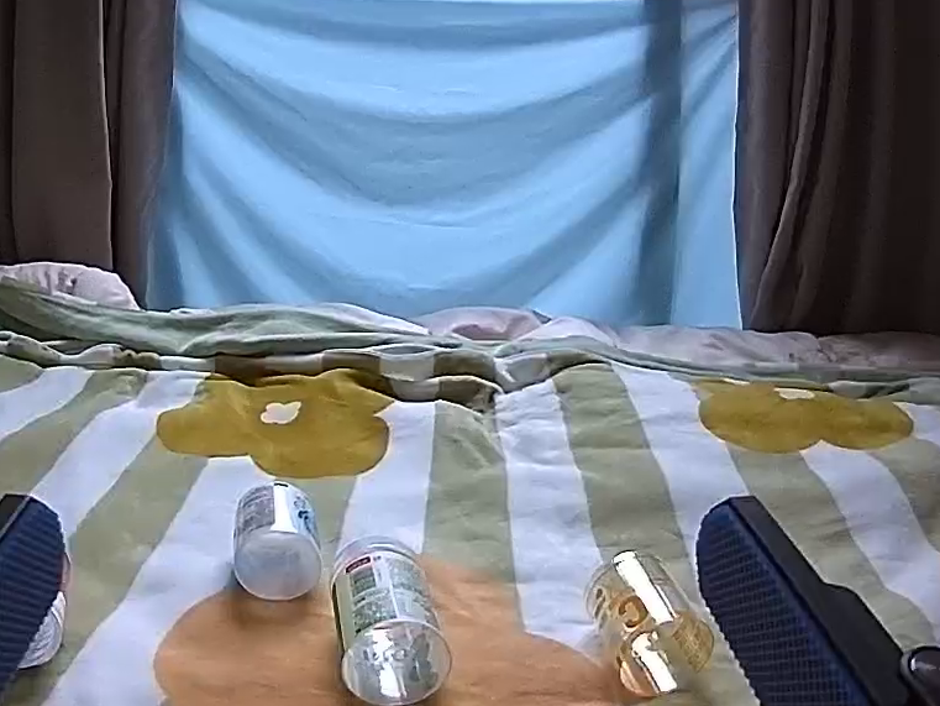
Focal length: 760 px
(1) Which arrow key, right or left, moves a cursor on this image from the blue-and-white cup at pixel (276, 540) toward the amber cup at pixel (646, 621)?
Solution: Right
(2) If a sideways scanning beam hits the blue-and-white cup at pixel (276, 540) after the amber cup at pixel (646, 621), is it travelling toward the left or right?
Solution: Left
